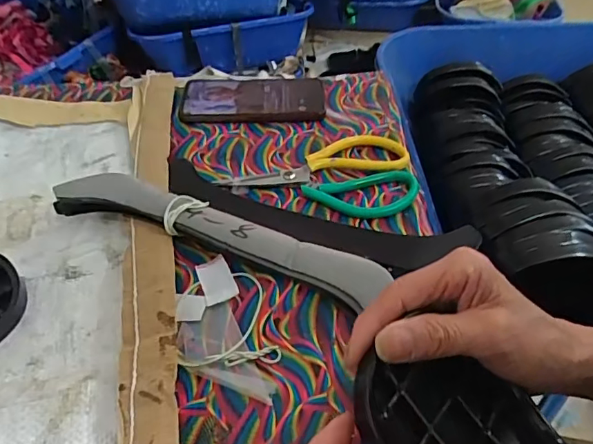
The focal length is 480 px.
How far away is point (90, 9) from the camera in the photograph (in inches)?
69.35

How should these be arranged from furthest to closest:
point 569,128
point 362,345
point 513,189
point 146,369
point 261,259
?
point 569,128
point 513,189
point 261,259
point 146,369
point 362,345

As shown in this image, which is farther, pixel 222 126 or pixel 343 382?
pixel 222 126

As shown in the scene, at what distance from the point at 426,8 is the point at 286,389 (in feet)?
8.400

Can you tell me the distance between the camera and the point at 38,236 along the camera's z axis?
43.7 centimetres

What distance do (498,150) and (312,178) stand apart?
0.362m

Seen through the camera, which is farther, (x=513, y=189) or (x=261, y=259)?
(x=513, y=189)

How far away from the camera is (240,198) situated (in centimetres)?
45.9

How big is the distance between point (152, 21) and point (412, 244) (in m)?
1.548

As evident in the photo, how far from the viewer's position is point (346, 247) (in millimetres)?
405

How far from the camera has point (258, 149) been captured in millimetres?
517

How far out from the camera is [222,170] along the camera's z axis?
19.25 inches

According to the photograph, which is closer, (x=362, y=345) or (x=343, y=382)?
(x=362, y=345)

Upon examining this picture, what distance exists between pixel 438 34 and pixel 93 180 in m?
0.656

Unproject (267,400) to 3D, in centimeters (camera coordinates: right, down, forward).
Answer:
(-1.9, 12.0, 32.5)

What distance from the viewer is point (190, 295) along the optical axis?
388mm

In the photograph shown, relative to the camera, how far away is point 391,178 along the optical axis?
46.6cm

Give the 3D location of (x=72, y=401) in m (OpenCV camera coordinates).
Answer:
(-0.143, 0.116, 0.316)

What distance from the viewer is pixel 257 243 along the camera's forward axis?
40.0cm

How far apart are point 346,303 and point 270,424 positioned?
4.18 inches

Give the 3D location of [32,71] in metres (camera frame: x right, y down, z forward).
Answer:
(-0.847, -0.484, 1.586)

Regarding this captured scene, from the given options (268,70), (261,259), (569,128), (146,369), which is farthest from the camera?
(268,70)

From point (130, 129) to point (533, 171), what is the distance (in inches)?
21.22
